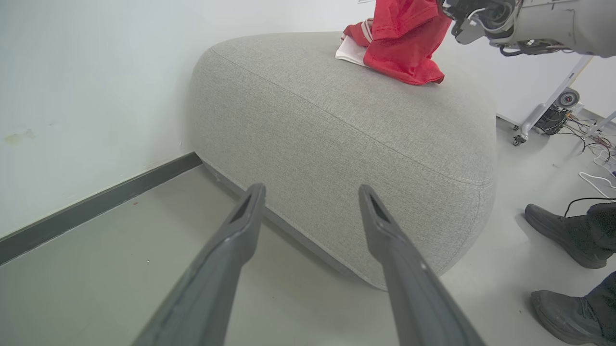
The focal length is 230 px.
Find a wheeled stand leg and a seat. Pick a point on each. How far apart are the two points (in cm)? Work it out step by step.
Wheeled stand leg: at (531, 120), depth ≈ 135.0 cm
Seat: at (346, 115), depth ≈ 33.4 cm
Difference in the image plane ≈ 132.6 cm
Depth difference = 135.0 − 33.4 = 101.6 cm
Total distance = √(difference in the image plane² + depth difference²) = √(132.6² + 101.6²) = 167.0 cm
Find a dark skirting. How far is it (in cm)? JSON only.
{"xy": [96, 206], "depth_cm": 45.9}
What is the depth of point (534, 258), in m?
0.690
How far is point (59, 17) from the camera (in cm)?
27.9
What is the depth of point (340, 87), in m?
0.358
